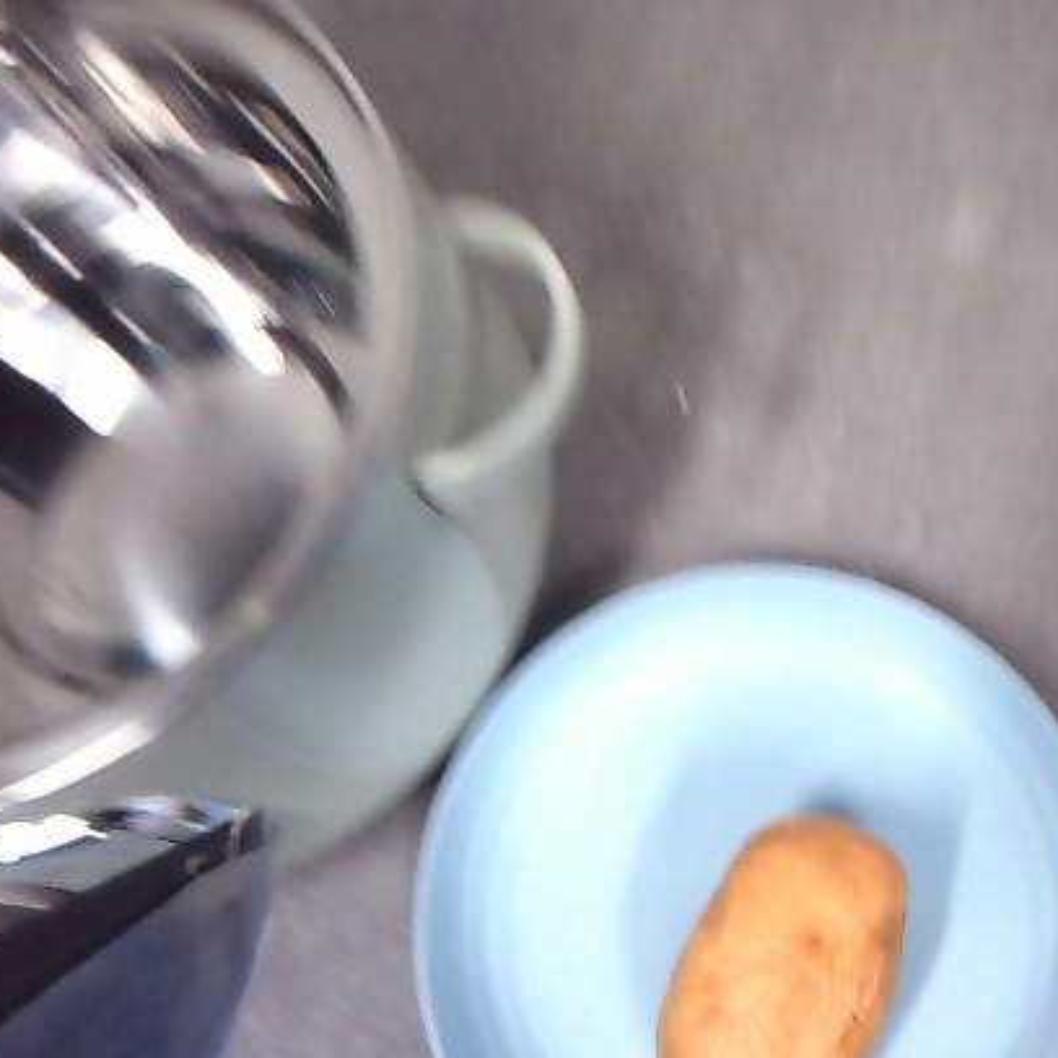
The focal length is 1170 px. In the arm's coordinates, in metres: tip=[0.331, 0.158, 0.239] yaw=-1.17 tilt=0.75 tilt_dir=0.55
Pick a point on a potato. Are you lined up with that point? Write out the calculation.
Potato: pixel (784, 986)
Going straight down, the gripper lands at: (771, 967)
Error right in the picture ≈ 0.003 m
Error up in the picture ≈ -0.005 m
Picture right, in the arm's axes = (cos(yaw), sin(yaw)) = (cos(-1.17), sin(-1.17)) = (0.390, -0.921)
Picture up, in the arm's axes = (-sin(yaw), cos(yaw)) = (0.921, 0.390)
Move = error right × picture right + error up × picture up = 0.003 × (0.390, -0.921) + (-0.005) × (0.921, 0.390) = (-0.003, -0.005) m
Goal = tip + move = (0.331, 0.158) + (-0.003, -0.005) = (0.328, 0.153) m
Length of the move = √((-0.003)² + (-0.005)²) = 0.006 m
Lined up (within 0.02 m)? 0.006 < 0.02, so yes
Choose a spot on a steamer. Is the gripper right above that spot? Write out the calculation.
Steamer: pixel (421, 652)
Going straight down, the gripper lands at: (771, 967)
Error right in the picture ≈ -0.092 m
Error up in the picture ≈ 0.080 m
Picture right, in the arm's axes = (cos(yaw), sin(yaw)) = (cos(-1.17), sin(-1.17)) = (0.390, -0.921)
Picture up, in the arm's axes = (-sin(yaw), cos(yaw)) = (0.921, 0.390)
Move = error right × picture right + error up × picture up = -0.092 × (0.390, -0.921) + 0.080 × (0.921, 0.390) = (0.038, 0.116) m
Goal = tip + move = (0.331, 0.158) + (0.038, 0.116) = (0.369, 0.274) m
Length of the move = √(0.038² + 0.116²) = 0.122 m
Lined up (within 0.02 m)? 0.122 ≥ 0.02, so no
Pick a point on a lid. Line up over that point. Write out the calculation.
Lid: pixel (73, 418)
Going straight down, the gripper lands at: (771, 967)
Error right in the picture ≈ -0.233 m
Error up in the picture ≈ 0.180 m
Picture right, in the arm's axes = (cos(yaw), sin(yaw)) = (cos(-1.17), sin(-1.17)) = (0.390, -0.921)
Picture up, in the arm's axes = (-sin(yaw), cos(yaw)) = (0.921, 0.390)
Move = error right × picture right + error up × picture up = -0.233 × (0.390, -0.921) + 0.180 × (0.921, 0.390) = (0.075, 0.285) m
Goal = tip + move = (0.331, 0.158) + (0.075, 0.285) = (0.406, 0.443) m
Length of the move = √(0.075² + 0.285²) = 0.295 m
Already lined up (within 0.02 m)? 0.295 ≥ 0.02, so no
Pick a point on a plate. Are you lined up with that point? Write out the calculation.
Plate: pixel (618, 781)
Going straight down, the gripper lands at: (771, 967)
Error right in the picture ≈ -0.049 m
Error up in the picture ≈ 0.060 m
Picture right, in the arm's axes = (cos(yaw), sin(yaw)) = (cos(-1.17), sin(-1.17)) = (0.390, -0.921)
Picture up, in the arm's axes = (-sin(yaw), cos(yaw)) = (0.921, 0.390)
Move = error right × picture right + error up × picture up = -0.049 × (0.390, -0.921) + 0.060 × (0.921, 0.390) = (0.036, 0.069) m
Goal = tip + move = (0.331, 0.158) + (0.036, 0.069) = (0.367, 0.227) m
Length of the move = √(0.036² + 0.069²) = 0.078 m
Lined up (within 0.02 m)? 0.078 ≥ 0.02, so no
